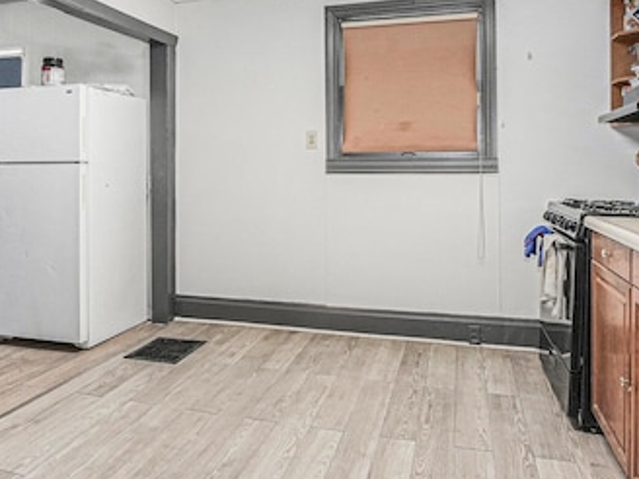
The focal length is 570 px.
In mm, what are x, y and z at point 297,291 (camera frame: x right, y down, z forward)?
(-164, 349, 4165)

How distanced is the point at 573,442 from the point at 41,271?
3.14 m

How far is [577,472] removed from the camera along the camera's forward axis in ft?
7.54

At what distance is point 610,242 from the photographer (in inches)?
88.1

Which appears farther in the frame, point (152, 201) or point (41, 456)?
point (152, 201)

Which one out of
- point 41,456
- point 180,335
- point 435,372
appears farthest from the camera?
point 180,335

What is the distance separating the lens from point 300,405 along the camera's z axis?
288 cm

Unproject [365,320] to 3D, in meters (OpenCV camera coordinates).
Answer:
(0.31, 0.53, 4.02)

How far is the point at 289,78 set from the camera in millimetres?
3996

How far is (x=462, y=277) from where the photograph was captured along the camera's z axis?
386cm

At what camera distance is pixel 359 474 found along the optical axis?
7.45 ft

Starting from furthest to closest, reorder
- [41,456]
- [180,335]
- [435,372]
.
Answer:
[180,335], [435,372], [41,456]

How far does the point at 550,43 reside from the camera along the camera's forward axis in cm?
355

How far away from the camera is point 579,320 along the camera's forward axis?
261 centimetres

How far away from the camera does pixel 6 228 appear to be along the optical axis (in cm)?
376

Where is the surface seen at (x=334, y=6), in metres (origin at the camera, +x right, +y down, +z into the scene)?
(0.10, -1.63, 3.85)

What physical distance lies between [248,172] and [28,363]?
1859mm

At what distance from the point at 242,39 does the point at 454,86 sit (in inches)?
61.7

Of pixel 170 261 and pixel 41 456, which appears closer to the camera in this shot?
pixel 41 456

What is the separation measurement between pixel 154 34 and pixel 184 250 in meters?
1.61

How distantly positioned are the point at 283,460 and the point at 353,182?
208 centimetres

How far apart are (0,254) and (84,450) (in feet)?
6.42

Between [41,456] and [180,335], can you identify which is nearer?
[41,456]
